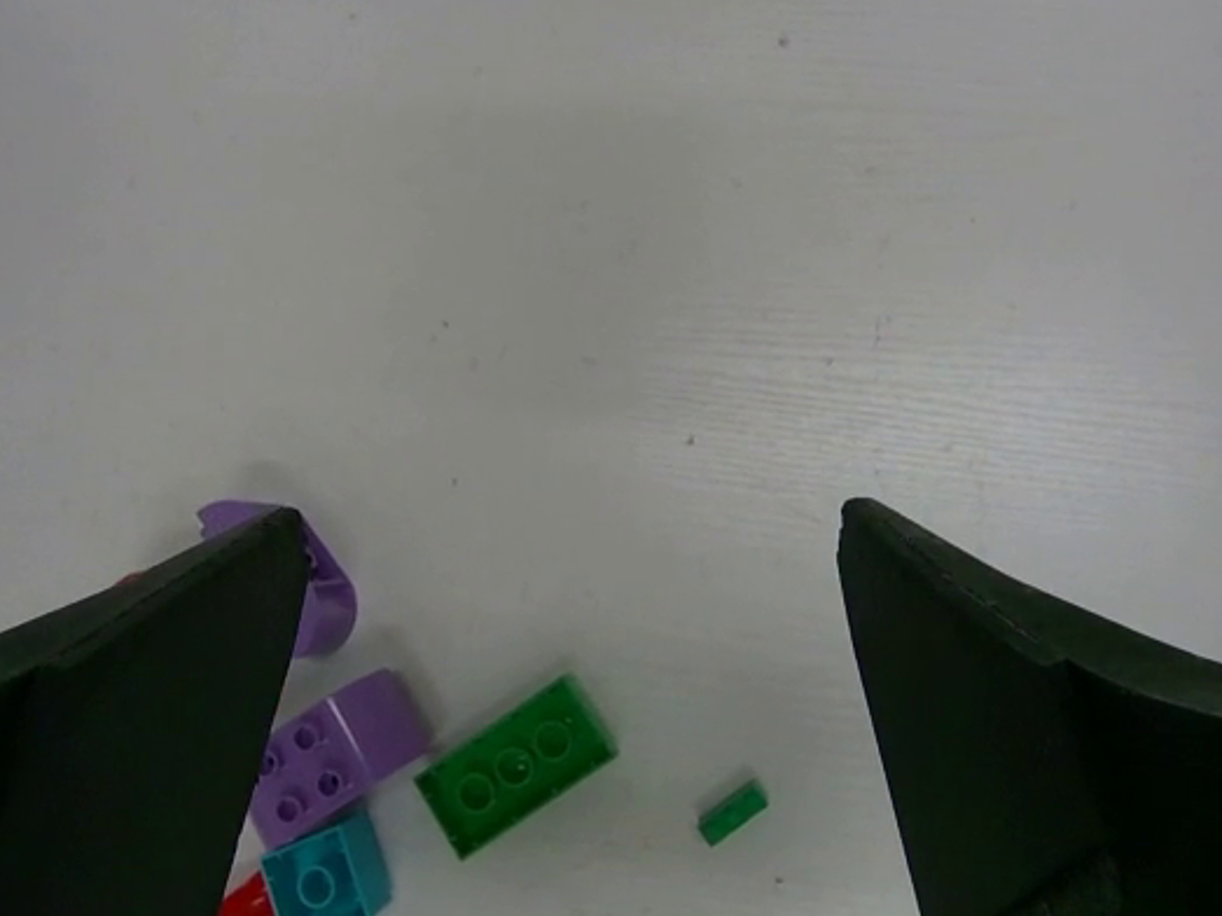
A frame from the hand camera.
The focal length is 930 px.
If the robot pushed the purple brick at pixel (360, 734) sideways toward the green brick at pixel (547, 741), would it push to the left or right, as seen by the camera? right
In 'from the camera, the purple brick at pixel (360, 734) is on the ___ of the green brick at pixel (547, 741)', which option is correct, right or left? left
